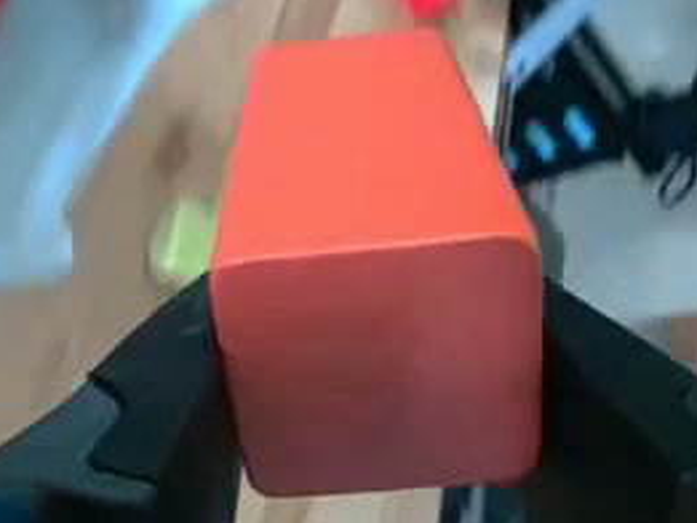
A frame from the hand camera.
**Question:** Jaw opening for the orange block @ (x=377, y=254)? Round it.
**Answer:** 0.03 m

